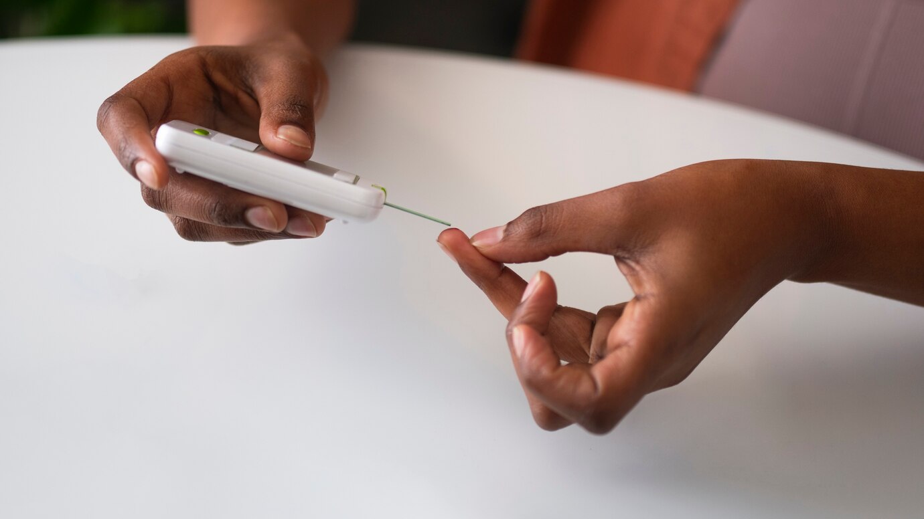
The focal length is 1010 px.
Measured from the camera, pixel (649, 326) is 37.2 centimeters away.
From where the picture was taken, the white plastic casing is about 38.9 centimeters away.
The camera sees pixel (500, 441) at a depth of 40.9 centimeters.
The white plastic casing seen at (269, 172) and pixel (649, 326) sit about 15.5 centimeters from each other.
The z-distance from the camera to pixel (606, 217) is 38.8 centimeters.
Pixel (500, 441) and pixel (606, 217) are 10.1 centimeters apart.
